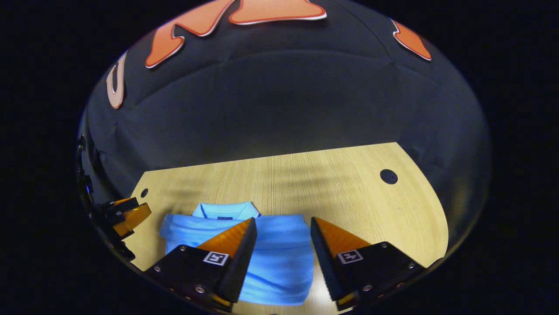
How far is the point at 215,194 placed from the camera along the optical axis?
1.037 feet

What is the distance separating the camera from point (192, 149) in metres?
0.346

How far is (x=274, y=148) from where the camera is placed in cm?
36.0

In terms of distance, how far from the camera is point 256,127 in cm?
29.8

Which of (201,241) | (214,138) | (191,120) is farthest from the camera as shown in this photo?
(214,138)

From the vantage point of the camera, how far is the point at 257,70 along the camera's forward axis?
186 millimetres

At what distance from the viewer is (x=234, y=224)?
0.242 m

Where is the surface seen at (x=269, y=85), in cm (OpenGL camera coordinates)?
(-2.0, 15.0, -21.5)

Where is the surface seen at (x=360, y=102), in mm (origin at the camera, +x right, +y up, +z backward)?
(168, 139, -235)

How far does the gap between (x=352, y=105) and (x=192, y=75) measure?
0.323 meters

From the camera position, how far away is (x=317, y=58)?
16.5cm

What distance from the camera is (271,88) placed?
21.9 cm

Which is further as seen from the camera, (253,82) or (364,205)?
(364,205)

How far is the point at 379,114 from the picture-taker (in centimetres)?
25.6

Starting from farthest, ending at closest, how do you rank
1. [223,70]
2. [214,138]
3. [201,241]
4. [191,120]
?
[214,138], [191,120], [201,241], [223,70]

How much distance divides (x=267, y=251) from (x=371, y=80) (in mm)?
407

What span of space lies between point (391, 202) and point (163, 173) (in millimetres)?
723

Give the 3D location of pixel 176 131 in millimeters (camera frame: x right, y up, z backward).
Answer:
(-273, 86, -284)

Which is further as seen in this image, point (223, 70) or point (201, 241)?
point (201, 241)

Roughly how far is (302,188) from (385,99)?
0.301 meters

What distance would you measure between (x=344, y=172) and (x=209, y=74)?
1.225ft

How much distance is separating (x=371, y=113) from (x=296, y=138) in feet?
0.646

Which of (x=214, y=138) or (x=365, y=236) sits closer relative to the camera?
(x=365, y=236)
